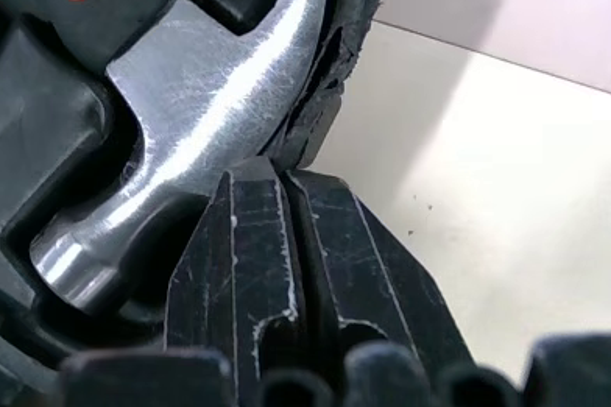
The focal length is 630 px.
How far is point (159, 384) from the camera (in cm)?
5.8
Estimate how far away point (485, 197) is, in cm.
14.9
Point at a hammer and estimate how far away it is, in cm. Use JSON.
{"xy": [197, 94], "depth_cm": 11.9}
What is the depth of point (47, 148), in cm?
12.1
